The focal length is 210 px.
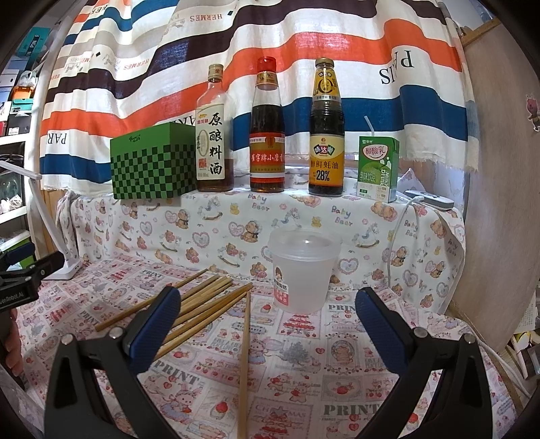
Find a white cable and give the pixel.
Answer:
(393, 231)

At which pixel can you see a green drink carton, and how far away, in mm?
(378,169), 292 mm

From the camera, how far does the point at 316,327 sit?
237 millimetres

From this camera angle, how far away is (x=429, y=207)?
272 millimetres

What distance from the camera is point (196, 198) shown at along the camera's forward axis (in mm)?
340

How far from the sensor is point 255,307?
281 mm

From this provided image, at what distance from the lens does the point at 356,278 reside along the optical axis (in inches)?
13.01

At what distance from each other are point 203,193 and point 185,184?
4.6cm

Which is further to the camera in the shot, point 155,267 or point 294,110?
point 155,267

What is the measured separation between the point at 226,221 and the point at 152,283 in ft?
0.582

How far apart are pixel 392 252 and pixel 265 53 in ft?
1.466

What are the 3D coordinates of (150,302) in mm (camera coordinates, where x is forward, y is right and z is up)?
(265, -182, -115)

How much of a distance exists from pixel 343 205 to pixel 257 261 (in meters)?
0.172

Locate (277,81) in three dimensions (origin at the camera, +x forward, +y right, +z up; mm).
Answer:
(299, 16, 259)

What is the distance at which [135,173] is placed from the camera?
0.320m

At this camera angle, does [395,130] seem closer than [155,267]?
Yes

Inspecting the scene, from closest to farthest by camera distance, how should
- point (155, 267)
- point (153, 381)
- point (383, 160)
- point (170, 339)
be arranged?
point (153, 381) → point (170, 339) → point (383, 160) → point (155, 267)

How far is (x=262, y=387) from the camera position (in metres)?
0.152

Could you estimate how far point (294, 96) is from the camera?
312 mm
